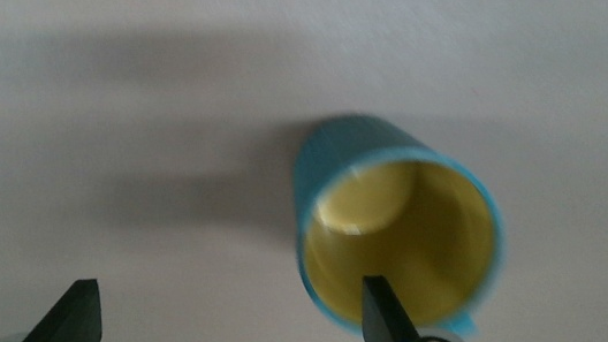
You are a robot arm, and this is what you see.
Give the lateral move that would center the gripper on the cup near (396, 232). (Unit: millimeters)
Roughly 91 millimeters to the right.

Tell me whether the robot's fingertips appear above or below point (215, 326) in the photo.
The robot's fingertips appear above point (215, 326) in the photo.

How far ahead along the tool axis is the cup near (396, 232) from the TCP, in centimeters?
Roughly 9.3 centimeters ahead of the tips.

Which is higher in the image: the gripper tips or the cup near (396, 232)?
The cup near (396, 232) is higher in the image.

